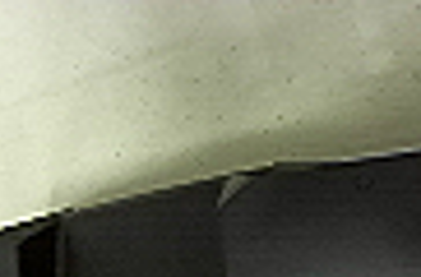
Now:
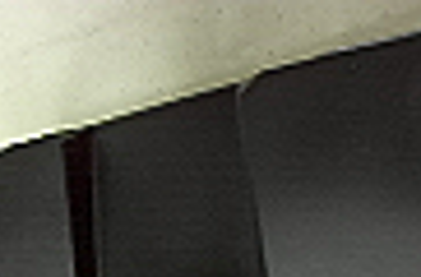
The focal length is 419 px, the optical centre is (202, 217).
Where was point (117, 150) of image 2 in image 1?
[87, 249]
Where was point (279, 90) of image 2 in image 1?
[271, 206]
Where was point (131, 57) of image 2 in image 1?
[129, 118]
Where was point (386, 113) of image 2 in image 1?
[415, 250]
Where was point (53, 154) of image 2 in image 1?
[8, 257]
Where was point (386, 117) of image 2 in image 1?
[415, 257]
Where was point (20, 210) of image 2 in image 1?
out of view
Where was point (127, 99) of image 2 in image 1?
[123, 163]
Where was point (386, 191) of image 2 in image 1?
out of view
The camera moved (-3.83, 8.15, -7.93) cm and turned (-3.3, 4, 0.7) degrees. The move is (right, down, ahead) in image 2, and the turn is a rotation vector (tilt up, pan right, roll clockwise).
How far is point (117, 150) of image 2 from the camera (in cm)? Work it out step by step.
Same point in image 1: (87, 249)
Lens distortion: small
With the camera's turn undone = (87, 249) rotated by (3.3, -4, -0.7) degrees = (56, 227)
Disparity in y = 227 − 150 = 77 px
Pixels from centre = 227 − 217 = 10 px
Depth = (focal length × move down − pixels from centre × move ahead) ÷ disparity = (419 × 8.15 − 10 × (-7.93)) ÷ 77 = (3414.85 − (-79.3)) ÷ 77 = 3494.15 ÷ 77 = 45.4 cm
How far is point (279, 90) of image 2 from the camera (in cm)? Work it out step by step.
Same point in image 1: (271, 206)
Lens distortion: small
With the camera's turn undone = (271, 206) rotated by (3.3, -4, -0.7) degrees = (241, 181)
Disparity in y = 181 − 90 = 91 px
Pixels from centre = 181 − 217 = -36 px
Depth = (focal length × move down − pixels from centre × move ahead) ÷ disparity = (419 × 8.15 − (-36) × (-7.93)) ÷ 91 = (3414.85 − 285.48) ÷ 91 = 3129.37 ÷ 91 = 34.4 cm
